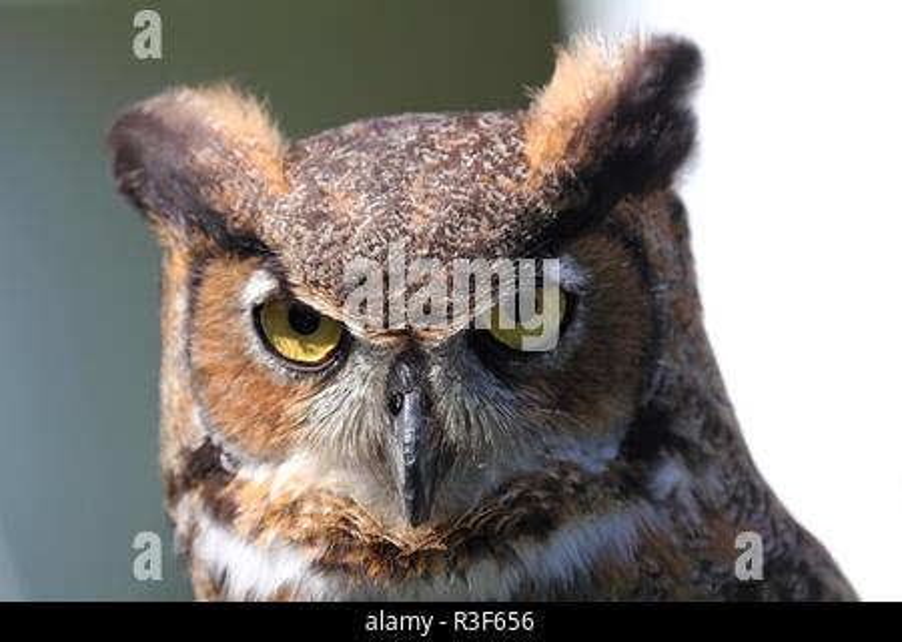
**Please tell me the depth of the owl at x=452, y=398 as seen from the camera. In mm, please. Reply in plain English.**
In camera coordinates, the owl at x=452, y=398 has a depth of 463 millimetres.

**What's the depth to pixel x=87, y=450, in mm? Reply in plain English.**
Along the camera's viewing axis, pixel x=87, y=450 is 631 millimetres out.

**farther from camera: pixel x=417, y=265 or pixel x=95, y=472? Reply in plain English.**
Of the pair pixel x=417, y=265 and pixel x=95, y=472, the one farther out is pixel x=95, y=472.

